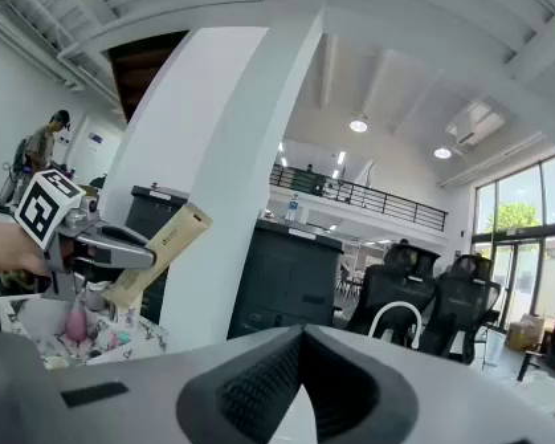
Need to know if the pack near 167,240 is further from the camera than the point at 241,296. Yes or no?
No

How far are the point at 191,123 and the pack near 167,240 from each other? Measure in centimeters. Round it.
Roughly 144 cm

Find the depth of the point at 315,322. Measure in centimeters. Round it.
Roughly 94 cm

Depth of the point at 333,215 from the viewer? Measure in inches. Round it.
Roughly 264 in

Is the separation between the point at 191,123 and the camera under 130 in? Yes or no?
Yes

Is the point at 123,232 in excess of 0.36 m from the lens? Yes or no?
No

